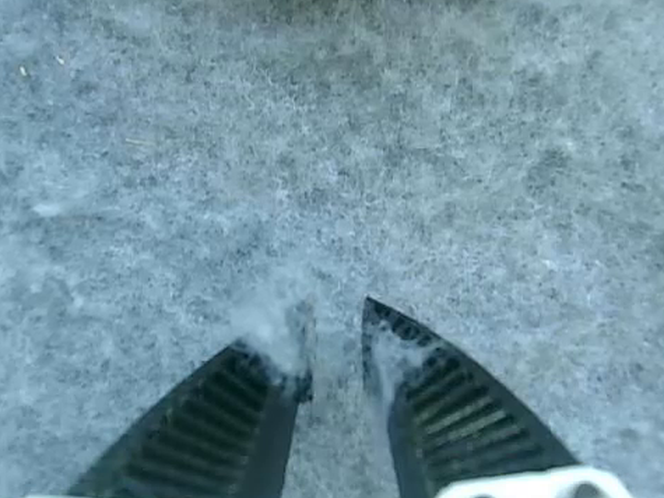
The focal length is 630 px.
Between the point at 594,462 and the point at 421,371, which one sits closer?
the point at 421,371

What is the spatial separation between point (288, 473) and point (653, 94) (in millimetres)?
106

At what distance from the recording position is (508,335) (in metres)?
0.127

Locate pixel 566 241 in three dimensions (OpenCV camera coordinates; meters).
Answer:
(0.047, -0.002, 0.126)

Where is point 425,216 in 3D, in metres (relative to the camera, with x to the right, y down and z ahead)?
(0.019, -0.007, 0.129)

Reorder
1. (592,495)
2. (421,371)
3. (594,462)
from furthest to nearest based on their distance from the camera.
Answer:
1. (594,462)
2. (421,371)
3. (592,495)

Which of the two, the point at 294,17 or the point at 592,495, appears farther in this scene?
the point at 294,17

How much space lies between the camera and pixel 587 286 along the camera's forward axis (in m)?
0.125

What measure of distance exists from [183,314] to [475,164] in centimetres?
6.8

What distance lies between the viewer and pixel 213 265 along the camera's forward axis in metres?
0.134

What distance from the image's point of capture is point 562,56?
127 mm

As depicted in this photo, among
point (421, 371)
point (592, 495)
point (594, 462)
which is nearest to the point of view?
point (592, 495)

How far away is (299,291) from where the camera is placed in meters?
0.132

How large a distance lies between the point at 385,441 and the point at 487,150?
6.3 centimetres

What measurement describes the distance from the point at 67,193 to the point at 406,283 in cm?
7.5

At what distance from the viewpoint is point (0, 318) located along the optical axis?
13.9 centimetres

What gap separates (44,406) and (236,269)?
0.166 feet

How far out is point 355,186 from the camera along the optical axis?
131 millimetres

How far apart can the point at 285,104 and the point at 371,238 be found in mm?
34

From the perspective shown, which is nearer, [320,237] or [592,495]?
[592,495]

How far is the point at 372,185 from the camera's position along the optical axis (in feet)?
0.428

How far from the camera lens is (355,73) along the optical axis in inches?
5.16

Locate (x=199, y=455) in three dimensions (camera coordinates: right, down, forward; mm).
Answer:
(-19, 30, 93)
